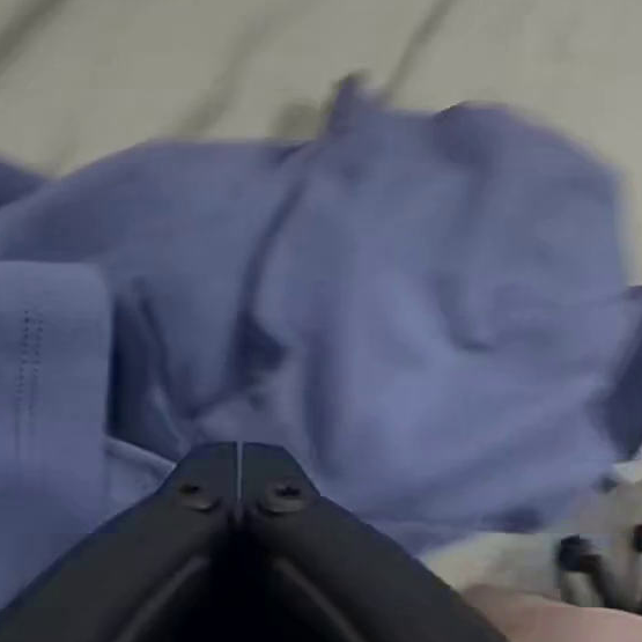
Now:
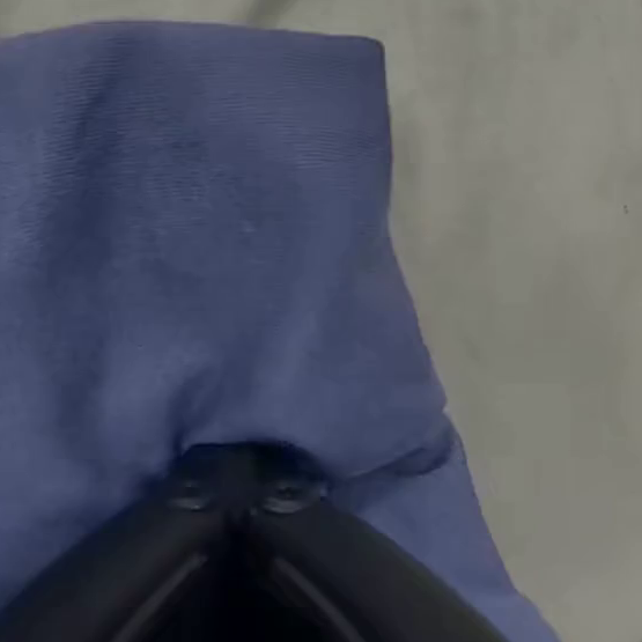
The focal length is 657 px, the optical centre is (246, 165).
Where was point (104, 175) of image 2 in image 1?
[345, 209]
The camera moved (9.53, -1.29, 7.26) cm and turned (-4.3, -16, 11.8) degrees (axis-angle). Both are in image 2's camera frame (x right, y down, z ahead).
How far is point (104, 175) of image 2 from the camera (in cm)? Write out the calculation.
Same point in image 1: (345, 209)
Lens distortion: small
Without the rotation = (345, 209) rotated by (4.3, 16, -11.8) degrees = (547, 118)
Disparity in x = 547 − 104 = 443 px
Pixels from centre = 547 − 246 = 301 px
Depth = (focal length × move right − pixels from centre × move ahead) ÷ disparity = (657 × 9.53 − 301 × 7.26) ÷ 443 = (6261.21 − 2185.26) ÷ 443 = 4075.95 ÷ 443 = 9.2 cm
